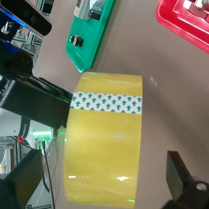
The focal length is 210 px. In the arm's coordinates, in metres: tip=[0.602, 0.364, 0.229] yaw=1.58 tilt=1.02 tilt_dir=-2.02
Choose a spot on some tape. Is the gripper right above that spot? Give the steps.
Tape: pixel (103, 138)
Going straight down, the gripper lands at: (106, 155)
Offset right in the picture ≈ 0.021 m
Offset up in the picture ≈ 0.013 m
Picture right, in the arm's axes = (cos(yaw), sin(yaw)) = (cos(1.58), sin(1.58)) = (-0.009, 1.000)
Picture up, in the arm's axes = (-sin(yaw), cos(yaw)) = (-1.000, -0.009)
Move = offset right × picture right + offset up × picture up = 0.021 × (-0.009, 1.000) + 0.013 × (-1.000, -0.009) = (-0.013, 0.021) m
New position = tip + move = (0.602, 0.364) + (-0.013, 0.021) = (0.589, 0.385) m
Length of the move = √((-0.013)² + 0.021²) = 0.025 m
Lined up (within 0.02 m)? 0.025 ≥ 0.02, so no
